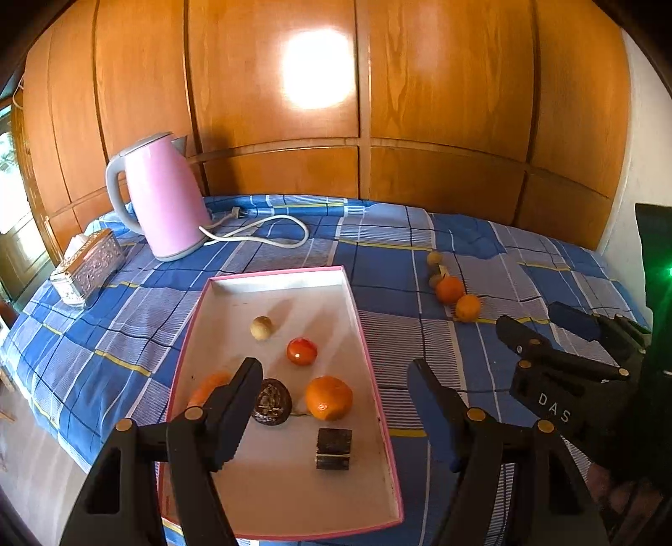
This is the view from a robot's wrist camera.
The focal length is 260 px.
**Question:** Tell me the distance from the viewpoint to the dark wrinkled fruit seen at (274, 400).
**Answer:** It's 20.2 cm away.

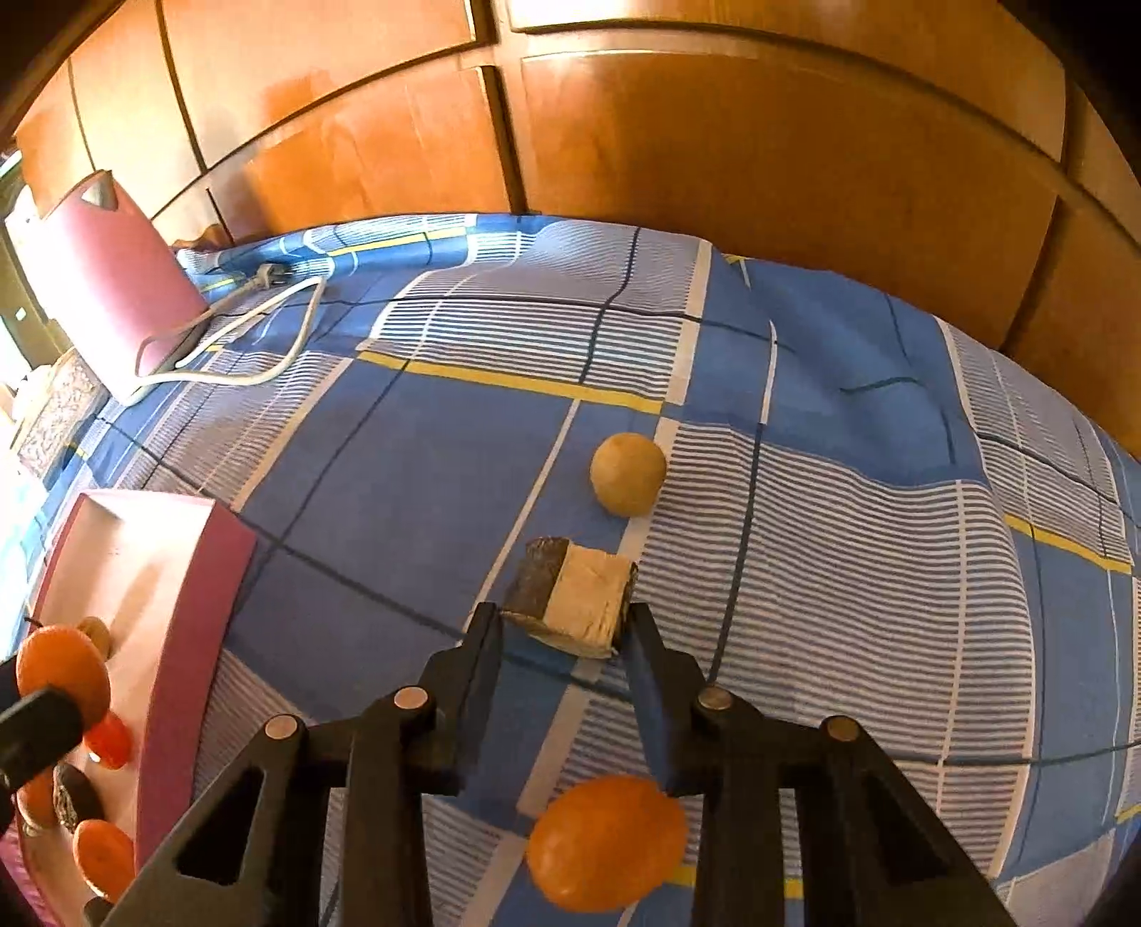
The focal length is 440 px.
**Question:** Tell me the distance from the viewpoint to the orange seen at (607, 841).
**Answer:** It's 7.4 cm away.

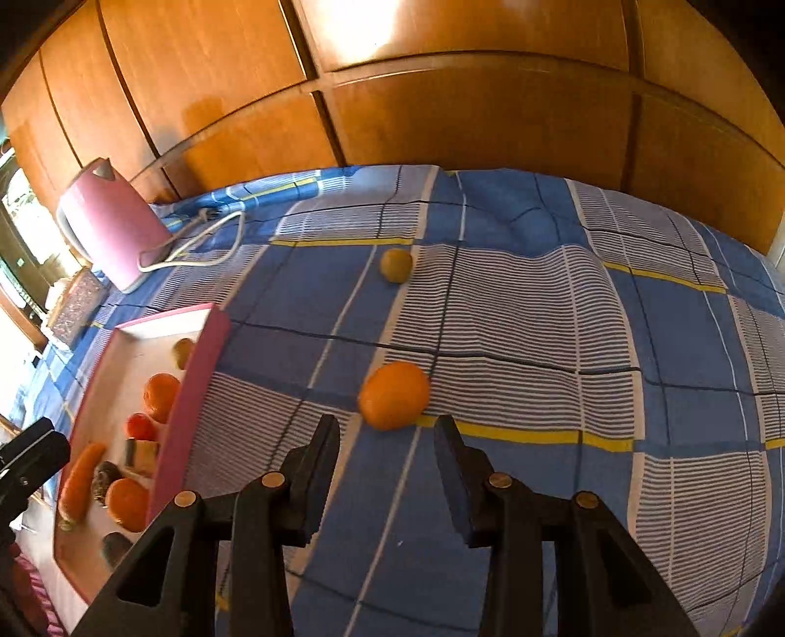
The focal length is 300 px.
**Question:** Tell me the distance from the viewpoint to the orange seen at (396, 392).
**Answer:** It's 15.4 cm away.

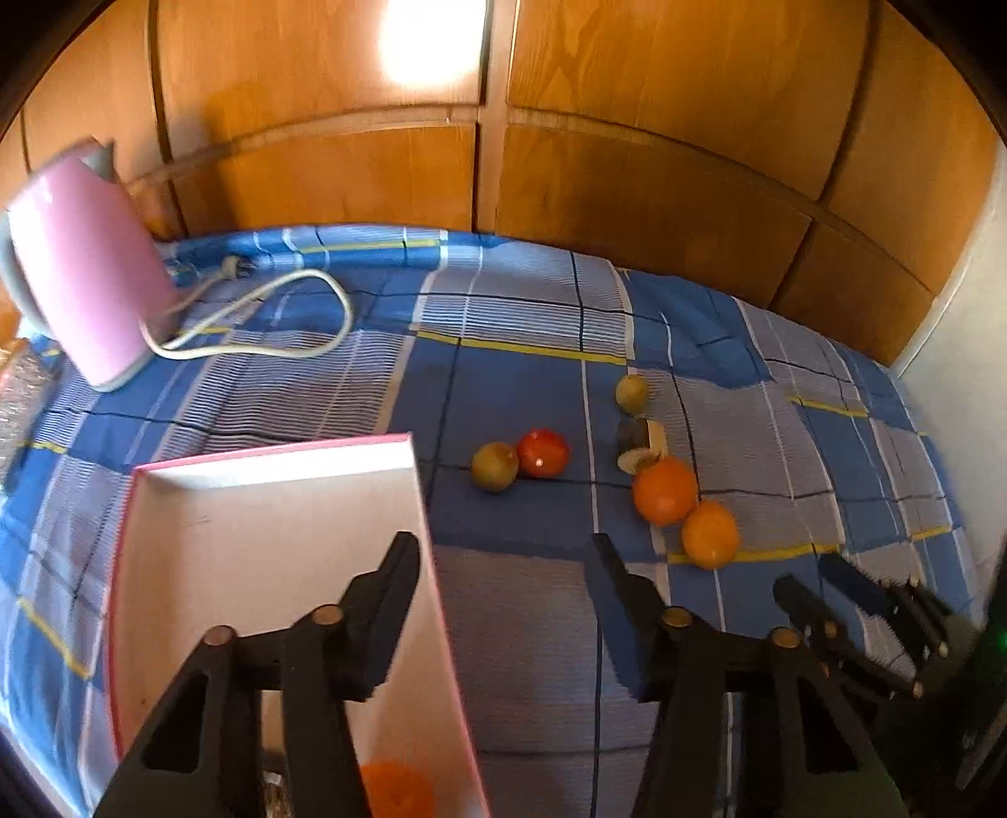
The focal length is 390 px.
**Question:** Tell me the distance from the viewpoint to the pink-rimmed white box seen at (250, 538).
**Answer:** It's 17.7 cm away.

